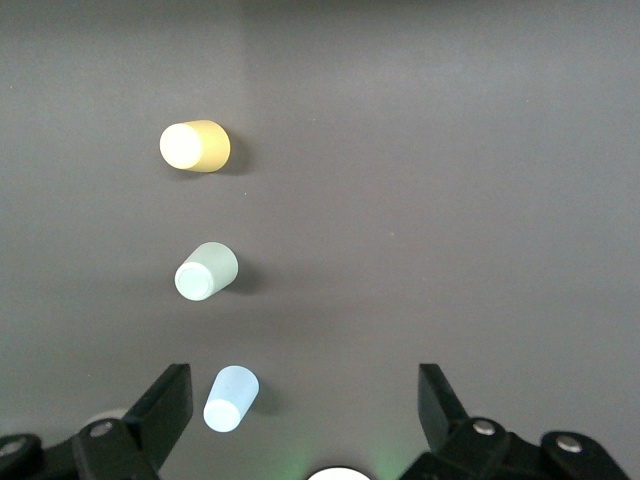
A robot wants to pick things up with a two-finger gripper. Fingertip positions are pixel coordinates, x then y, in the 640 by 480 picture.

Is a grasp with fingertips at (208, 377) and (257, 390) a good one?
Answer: No

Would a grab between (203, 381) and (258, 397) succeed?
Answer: No

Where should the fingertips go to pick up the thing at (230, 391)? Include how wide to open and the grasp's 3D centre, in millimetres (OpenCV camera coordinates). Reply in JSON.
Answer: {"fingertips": [[204, 391], [253, 413]], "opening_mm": 84, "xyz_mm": [-148, 254, 608]}

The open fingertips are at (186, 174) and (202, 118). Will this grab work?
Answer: Yes

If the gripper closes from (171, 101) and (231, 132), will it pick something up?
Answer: No

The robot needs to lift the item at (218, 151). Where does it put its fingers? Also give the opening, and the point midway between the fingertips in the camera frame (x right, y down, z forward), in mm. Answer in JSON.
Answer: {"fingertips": [[192, 113], [196, 177]], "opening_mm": 85, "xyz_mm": [-174, -129, 522]}

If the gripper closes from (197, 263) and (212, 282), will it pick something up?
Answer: No

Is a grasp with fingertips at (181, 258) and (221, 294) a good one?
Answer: Yes

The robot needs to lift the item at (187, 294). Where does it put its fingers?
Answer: [[184, 252], [224, 293]]

